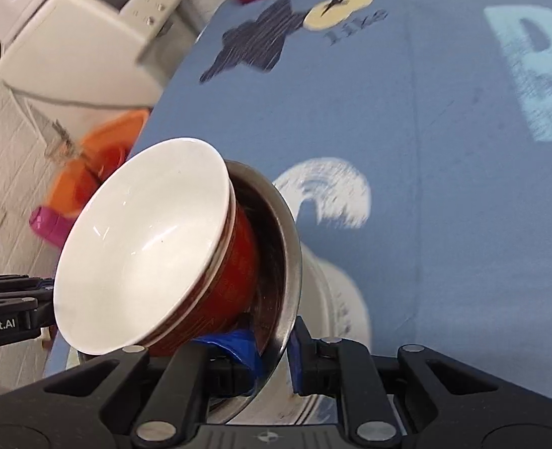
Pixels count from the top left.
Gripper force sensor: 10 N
depth of the surface at column 414, row 88
=> 31.2cm.
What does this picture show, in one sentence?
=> It shows a black gripper at a tilted stack of bowls over a blue patterned cloth.
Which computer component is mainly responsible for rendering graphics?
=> The GPU
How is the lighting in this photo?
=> The scene is evenly lit and bright enough to see clearly.
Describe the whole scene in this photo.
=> A black gripper is at a tilted stack of bowls, with a white-lined bowl with a red outside nested in a shiny metal bowl, above a blue printed cloth. White dishware sits beneath the stack, and the cloth has faded white shapes and a dark star on it. In the background on the left are a pale wall, an orange container and something pink.
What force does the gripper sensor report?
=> The gripper force sensor reports 10 N.
Depth estimate for the surface at column 231, row 264, please.
=> 12.6cm.
Can you tell how far the surface at column 98, row 302 is from the camera?
=> 16.3cm.
depth of the steel bowl @ column 278, row 251
=> 12.7cm.
